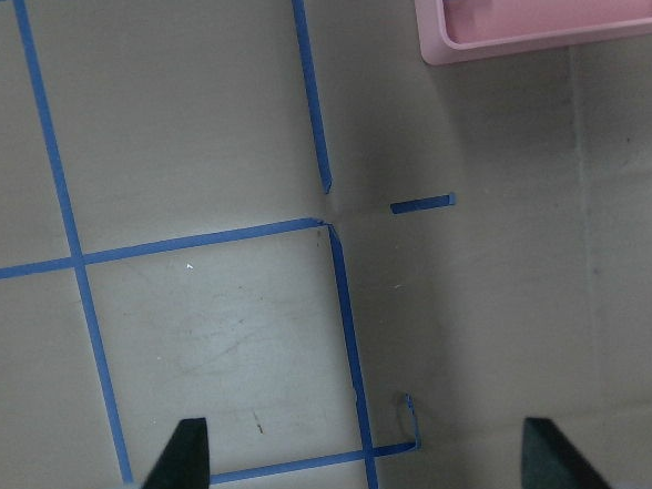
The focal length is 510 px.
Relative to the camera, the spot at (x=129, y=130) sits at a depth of 0.465 meters.
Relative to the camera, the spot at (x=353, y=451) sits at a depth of 0.515 meters.
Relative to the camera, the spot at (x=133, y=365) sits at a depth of 0.497 meters.
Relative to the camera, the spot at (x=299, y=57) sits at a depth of 0.460 meters.
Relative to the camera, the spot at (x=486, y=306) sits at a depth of 0.498 meters.
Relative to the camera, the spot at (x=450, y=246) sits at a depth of 0.489 meters.
